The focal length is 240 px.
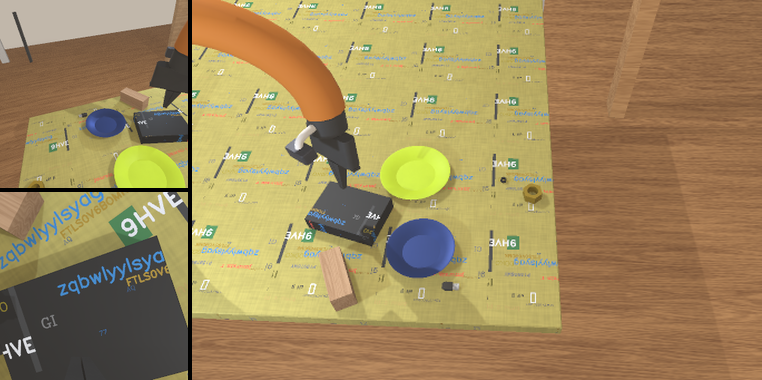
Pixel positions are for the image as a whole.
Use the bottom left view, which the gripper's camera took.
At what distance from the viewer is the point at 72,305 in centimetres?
19.7

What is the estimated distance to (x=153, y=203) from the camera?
0.758ft

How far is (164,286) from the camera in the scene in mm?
198

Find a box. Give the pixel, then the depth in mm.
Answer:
[94,321], 198 mm

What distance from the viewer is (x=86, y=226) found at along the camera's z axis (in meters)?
0.231

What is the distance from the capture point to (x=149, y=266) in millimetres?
197

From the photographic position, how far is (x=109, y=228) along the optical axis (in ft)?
0.758

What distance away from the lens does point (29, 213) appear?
0.685 ft

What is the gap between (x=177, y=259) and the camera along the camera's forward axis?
233mm
